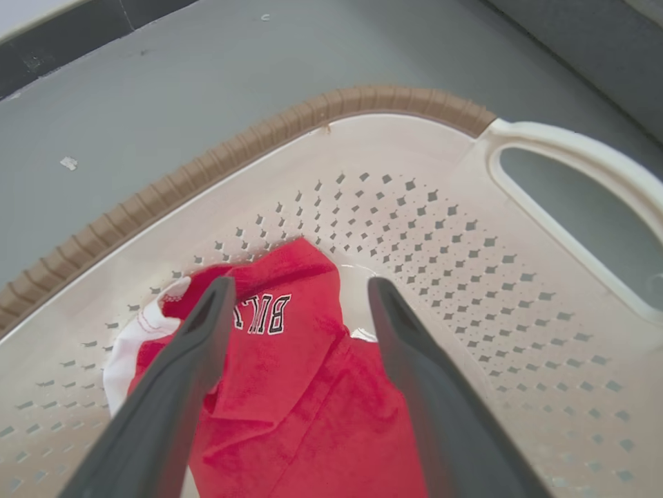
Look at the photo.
In this image, the depth of the cream basket at <489, 227> is roughly 150 millimeters.
Seen from the camera, the spot at pixel <201, 172> lies at a depth of 138 millimeters.
The spot at pixel <354, 111> lies at roughly 143 millimeters from the camera.
Between the spot at pixel <411, 162> and the spot at pixel <96, 169>, the lens is nearest to the spot at pixel <411, 162>.
In camera coordinates, the spot at pixel <263, 81> has a depth of 352 millimeters.
Measured from the camera, the spot at pixel <428, 268> is 191 millimeters away.
